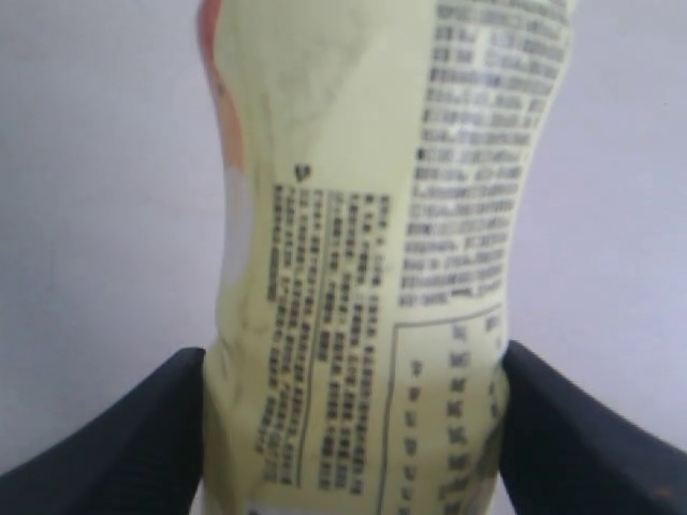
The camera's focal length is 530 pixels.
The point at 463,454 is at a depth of 3 inches.
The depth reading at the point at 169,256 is 9 inches.
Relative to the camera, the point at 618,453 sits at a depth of 3 inches.
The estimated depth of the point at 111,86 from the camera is 9 inches.
